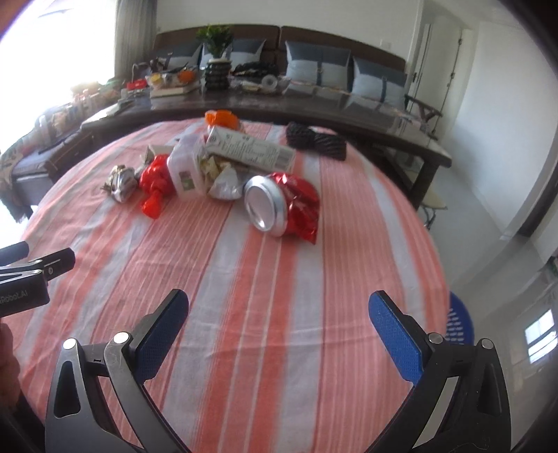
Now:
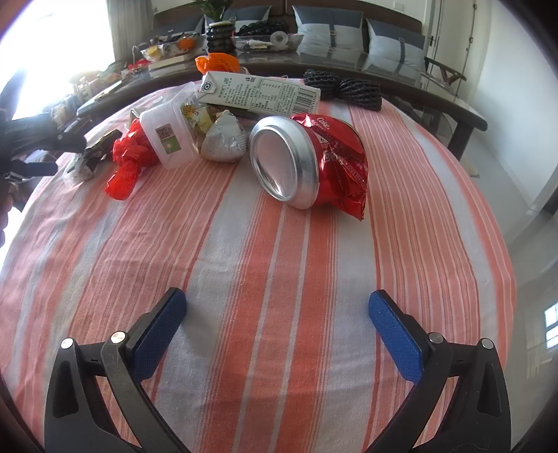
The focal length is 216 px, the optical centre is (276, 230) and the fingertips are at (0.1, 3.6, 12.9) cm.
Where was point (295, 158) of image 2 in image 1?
[273, 205]
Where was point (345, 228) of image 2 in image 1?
[303, 249]
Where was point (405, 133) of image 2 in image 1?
[361, 179]
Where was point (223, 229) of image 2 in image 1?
[225, 246]
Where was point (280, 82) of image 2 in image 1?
[267, 143]
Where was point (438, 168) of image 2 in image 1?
[383, 206]
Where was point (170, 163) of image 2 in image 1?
[184, 197]
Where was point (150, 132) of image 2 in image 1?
[174, 173]
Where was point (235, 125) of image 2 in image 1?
[235, 177]
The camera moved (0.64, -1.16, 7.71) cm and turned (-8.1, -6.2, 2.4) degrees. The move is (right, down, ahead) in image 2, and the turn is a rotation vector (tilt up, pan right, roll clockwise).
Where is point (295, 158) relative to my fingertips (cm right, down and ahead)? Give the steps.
Match in image 1: (273, 205)
Lens distortion: too large to triangulate
Depth ≈ 10.7 cm
Right of the camera = (x − centre x) × depth / focal length = (295 − 276) × 10.7 / 216 = 0.9 cm
Down from the camera = (y − centre y) × depth / focal length = (158 − 230) × 10.7 / 216 = -3.6 cm
From the fingertips = (right, down, depth) − fingertips = (0.9, -3.6, 10.7) − (0.1, 3.6, 12.9) = (0.8, -7.2, -2.2) cm
Between the fingers? no
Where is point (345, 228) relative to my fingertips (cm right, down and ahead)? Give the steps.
Match in image 1: (303, 249)
Lens distortion: too large to triangulate
Depth ≈ 13.8 cm
Right of the camera = (x − centre x) × depth / focal length = (345 − 276) × 13.8 / 216 = 4.4 cm
Down from the camera = (y − centre y) × depth / focal length = (228 − 230) × 13.8 / 216 = -0.1 cm
From the fingertips = (right, down, depth) − fingertips = (4.4, -0.1, 13.8) − (0.1, 3.6, 12.9) = (4.3, -3.7, 0.9) cm
Between the fingers? no
